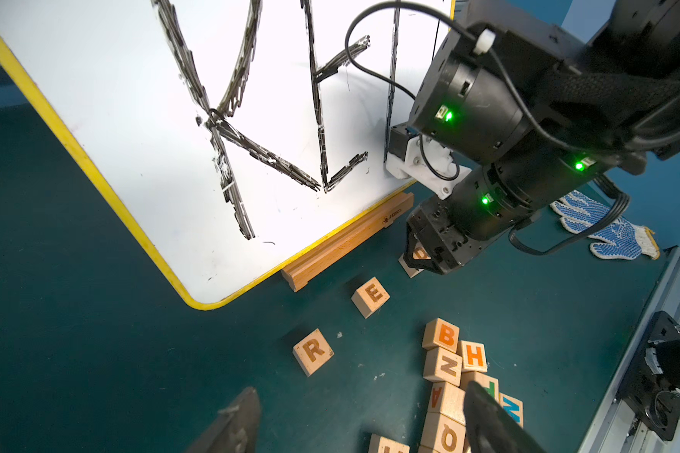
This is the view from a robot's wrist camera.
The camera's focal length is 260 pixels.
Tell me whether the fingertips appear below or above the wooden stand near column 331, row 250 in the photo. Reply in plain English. In the photo, the fingertips are below the wooden stand near column 331, row 250.
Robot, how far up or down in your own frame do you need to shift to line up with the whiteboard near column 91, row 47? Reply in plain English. The up/down offset of the whiteboard from the tool axis, in the gripper frame, is 108 millimeters up.
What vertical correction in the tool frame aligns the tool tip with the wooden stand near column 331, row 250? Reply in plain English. In the gripper's frame, the vertical correction needed to align with the wooden stand near column 331, row 250 is 43 millimeters down.
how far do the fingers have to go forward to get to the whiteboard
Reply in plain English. The gripper's remaining advance to be level with the whiteboard is 84 millimeters.
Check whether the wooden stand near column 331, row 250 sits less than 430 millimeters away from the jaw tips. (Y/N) Y.
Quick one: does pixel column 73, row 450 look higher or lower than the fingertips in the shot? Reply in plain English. In the shot, pixel column 73, row 450 appears lower than the fingertips.
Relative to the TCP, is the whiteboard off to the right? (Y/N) N.
